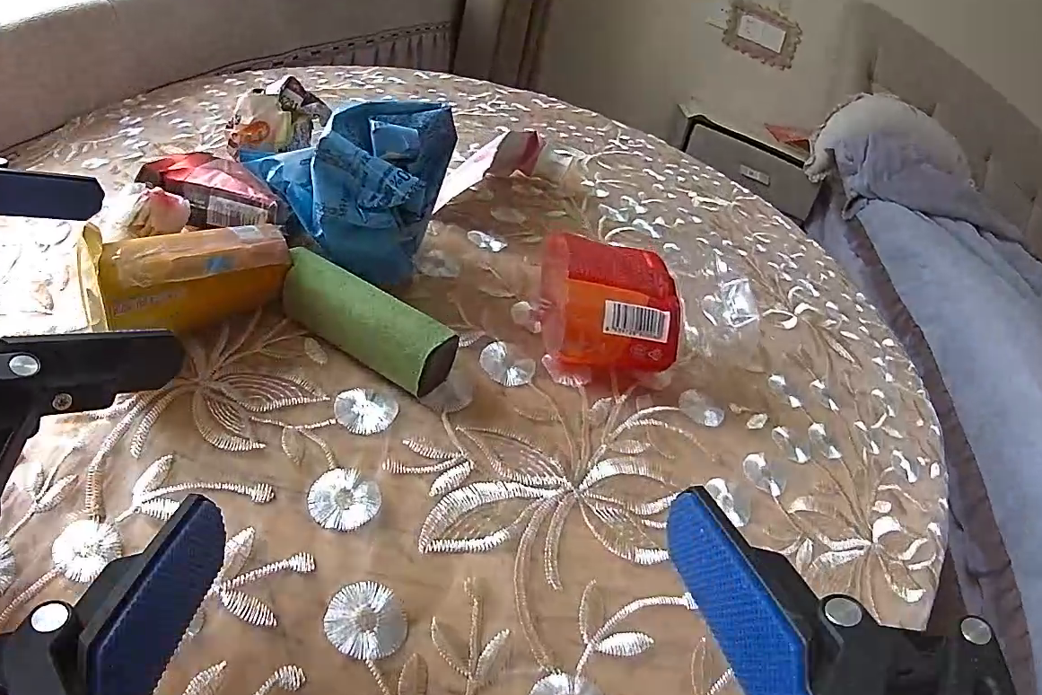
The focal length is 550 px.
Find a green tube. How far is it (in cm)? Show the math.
Position in the image: (394, 339)
Endpoints: (346, 352), (382, 291)
Size in pixels = √((382 - 346)² + (352 - 291)²) = 71 px
Physical size ≈ 2.8 cm
Distance = focal length × physical size / size in pixels = 550 × 2.8 / 71 = 21.7 cm
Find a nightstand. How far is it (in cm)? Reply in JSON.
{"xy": [739, 149], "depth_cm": 135.9}
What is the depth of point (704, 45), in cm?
152.8
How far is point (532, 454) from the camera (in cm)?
20.5
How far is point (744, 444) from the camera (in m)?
0.23
